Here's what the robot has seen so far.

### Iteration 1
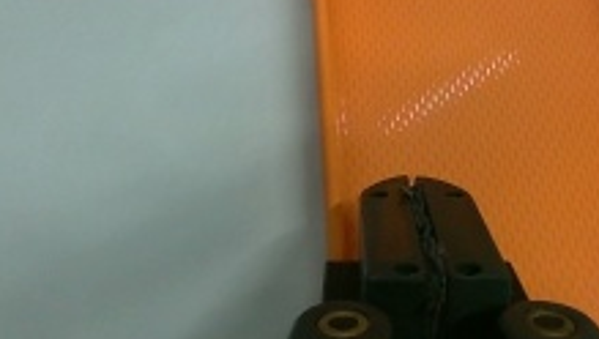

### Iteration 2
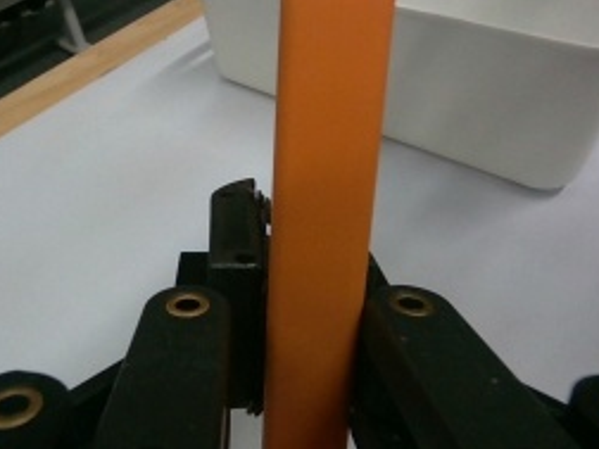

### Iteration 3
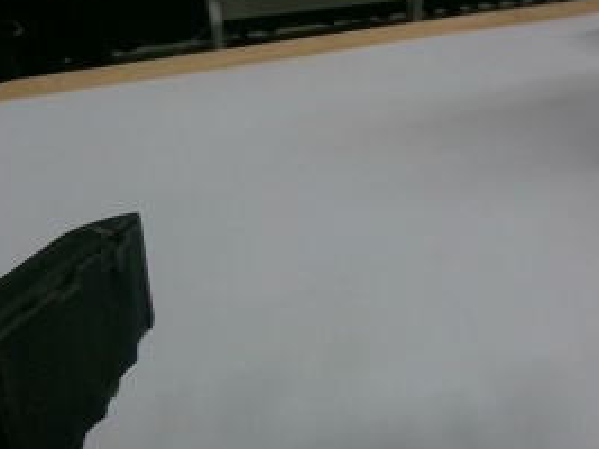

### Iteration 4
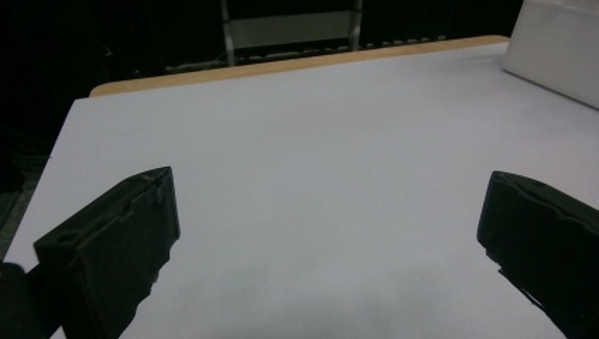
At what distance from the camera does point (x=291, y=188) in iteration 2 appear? Around 0.069 m.
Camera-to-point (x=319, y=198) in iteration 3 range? Around 0.268 m.
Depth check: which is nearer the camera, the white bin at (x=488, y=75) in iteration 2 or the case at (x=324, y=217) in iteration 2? The case.
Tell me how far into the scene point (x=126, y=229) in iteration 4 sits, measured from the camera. Around 0.067 m.
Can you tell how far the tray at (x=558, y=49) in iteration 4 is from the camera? Around 0.370 m.
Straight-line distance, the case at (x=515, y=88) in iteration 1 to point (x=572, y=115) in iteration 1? Around 0.013 m.
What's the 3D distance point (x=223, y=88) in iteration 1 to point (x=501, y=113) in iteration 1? Around 0.057 m.
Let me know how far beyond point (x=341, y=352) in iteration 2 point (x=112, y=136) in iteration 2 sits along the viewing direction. Around 0.291 m.
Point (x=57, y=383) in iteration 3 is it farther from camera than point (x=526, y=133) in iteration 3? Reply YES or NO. NO.
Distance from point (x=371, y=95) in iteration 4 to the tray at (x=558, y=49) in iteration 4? Around 0.235 m.
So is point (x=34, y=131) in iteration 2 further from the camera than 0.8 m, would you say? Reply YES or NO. NO.
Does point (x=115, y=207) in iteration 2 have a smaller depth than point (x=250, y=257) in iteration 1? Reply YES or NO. NO.
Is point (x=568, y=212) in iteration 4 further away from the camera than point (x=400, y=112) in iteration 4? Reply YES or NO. NO.
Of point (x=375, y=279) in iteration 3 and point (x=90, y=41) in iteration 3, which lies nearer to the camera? Point (x=375, y=279) in iteration 3.
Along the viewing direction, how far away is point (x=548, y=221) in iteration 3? Around 0.246 m.
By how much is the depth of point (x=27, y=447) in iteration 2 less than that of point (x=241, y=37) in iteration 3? 1.954 m.
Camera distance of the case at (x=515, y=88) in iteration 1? Around 0.119 m.
